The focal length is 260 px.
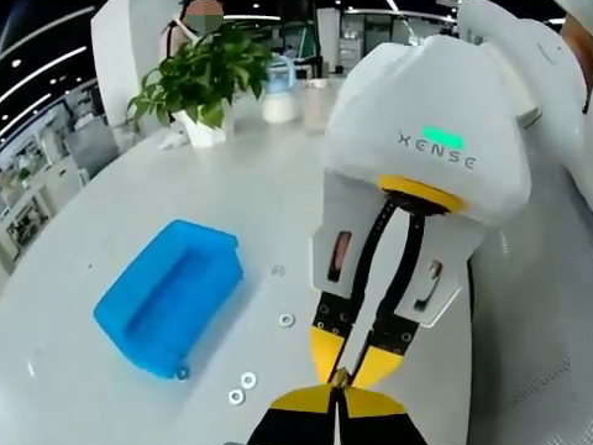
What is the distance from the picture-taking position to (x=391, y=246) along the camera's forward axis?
312mm

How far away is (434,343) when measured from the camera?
0.204 meters

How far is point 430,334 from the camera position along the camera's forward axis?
0.695 feet

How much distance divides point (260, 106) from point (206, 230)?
2.755ft

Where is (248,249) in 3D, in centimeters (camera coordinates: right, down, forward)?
(-6.4, 3.4, 34.5)

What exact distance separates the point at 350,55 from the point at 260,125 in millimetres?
5302

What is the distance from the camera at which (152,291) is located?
0.302 metres

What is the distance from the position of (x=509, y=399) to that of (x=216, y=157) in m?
0.700

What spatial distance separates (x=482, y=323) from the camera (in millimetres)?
216

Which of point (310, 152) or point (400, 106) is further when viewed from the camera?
point (310, 152)

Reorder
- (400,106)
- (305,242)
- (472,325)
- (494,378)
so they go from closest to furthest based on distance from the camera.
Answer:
(400,106) → (494,378) → (472,325) → (305,242)

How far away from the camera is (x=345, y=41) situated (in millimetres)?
4579

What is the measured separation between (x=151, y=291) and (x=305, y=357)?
222 mm

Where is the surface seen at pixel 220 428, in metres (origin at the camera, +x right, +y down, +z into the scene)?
(-0.077, 0.176, 0.172)

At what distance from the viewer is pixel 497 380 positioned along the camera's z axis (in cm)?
16.0

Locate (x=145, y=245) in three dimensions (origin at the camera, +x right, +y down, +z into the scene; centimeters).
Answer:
(-26.2, 2.9, 39.4)

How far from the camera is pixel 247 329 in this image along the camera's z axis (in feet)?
0.822

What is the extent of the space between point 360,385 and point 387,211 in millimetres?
105

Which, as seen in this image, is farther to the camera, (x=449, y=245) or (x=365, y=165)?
(x=449, y=245)

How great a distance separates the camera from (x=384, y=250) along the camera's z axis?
0.308 meters

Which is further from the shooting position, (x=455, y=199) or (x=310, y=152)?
(x=310, y=152)

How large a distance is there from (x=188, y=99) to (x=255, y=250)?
0.452m

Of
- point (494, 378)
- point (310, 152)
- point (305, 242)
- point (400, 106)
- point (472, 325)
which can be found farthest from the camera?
point (310, 152)
